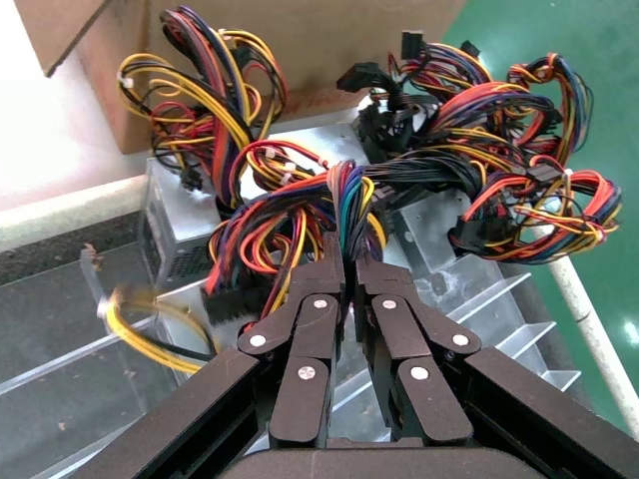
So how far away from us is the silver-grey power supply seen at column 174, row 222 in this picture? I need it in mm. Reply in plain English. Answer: The range from the camera to the silver-grey power supply seen at column 174, row 222 is 281mm.
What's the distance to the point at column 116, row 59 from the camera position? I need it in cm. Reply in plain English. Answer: The camera sees the point at column 116, row 59 at a depth of 37.3cm.
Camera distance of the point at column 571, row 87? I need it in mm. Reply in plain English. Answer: From where the picture was taken, the point at column 571, row 87 is about 379mm away.
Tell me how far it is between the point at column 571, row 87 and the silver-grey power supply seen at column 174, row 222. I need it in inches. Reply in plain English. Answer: Going straight from the point at column 571, row 87 to the silver-grey power supply seen at column 174, row 222 covers 13.8in.
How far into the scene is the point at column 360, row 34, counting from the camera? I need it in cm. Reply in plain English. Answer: The z-distance from the camera to the point at column 360, row 34 is 42.2cm.
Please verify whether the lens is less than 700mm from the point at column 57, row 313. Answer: Yes.
